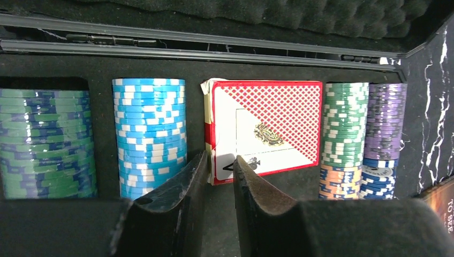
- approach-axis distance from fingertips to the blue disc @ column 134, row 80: 1.0 cm
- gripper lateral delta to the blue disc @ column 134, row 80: 4.1 cm to the left
